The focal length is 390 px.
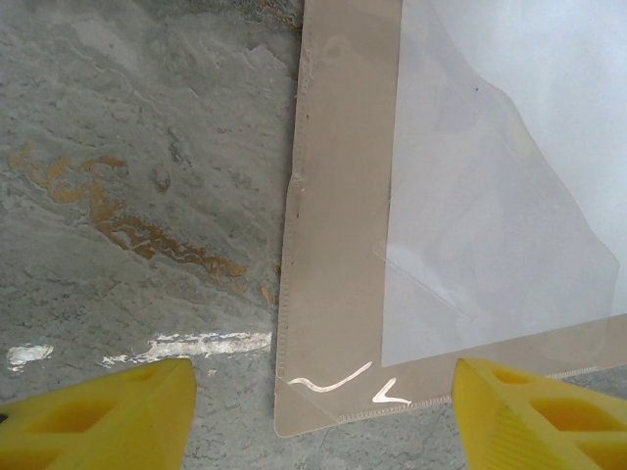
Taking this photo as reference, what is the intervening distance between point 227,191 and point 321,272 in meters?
0.04

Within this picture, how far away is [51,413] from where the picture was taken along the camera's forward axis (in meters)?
0.07

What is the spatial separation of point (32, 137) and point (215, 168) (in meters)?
0.05

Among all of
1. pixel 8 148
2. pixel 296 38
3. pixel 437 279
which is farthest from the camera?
pixel 437 279

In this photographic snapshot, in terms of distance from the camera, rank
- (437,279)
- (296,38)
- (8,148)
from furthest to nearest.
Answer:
(437,279) > (296,38) > (8,148)

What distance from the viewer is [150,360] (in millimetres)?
122

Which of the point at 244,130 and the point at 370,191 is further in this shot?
the point at 370,191

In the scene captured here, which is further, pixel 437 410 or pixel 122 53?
pixel 437 410

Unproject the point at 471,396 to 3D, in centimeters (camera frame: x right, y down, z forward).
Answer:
(3.3, 3.5, 8.2)

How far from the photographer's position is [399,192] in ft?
0.48

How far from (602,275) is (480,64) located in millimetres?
138

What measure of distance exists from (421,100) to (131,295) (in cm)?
11.9

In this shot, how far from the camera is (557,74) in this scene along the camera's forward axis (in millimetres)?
165

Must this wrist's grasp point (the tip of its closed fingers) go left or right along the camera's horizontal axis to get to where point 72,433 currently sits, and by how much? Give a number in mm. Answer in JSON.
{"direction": "left", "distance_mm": 40}

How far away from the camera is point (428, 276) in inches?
6.25

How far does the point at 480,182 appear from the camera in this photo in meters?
0.16

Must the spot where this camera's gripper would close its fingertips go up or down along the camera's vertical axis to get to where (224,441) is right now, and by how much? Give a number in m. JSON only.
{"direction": "down", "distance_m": 0.039}

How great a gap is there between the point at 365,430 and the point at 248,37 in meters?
0.16

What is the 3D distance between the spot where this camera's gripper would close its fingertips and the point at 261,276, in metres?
0.05

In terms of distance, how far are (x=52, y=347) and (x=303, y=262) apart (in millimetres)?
80

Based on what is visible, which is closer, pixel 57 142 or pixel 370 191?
pixel 57 142

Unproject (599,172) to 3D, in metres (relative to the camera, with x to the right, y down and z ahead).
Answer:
(0.139, -0.031, 0.188)

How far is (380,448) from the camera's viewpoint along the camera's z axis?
0.17m

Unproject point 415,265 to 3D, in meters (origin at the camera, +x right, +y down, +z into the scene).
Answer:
(0.039, 0.012, 0.155)

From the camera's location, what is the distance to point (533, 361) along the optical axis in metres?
0.20

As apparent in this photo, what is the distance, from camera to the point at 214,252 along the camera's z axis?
4.86 inches

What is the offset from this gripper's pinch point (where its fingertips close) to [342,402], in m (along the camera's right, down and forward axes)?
(0.008, 0.032, 0.061)
